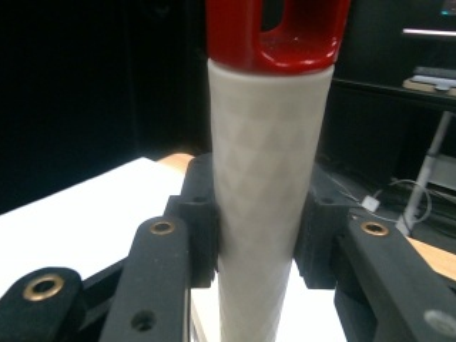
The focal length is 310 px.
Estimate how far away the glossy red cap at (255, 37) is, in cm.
5.8
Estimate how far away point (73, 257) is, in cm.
36.1
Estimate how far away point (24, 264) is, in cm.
34.8
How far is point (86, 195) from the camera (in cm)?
47.6
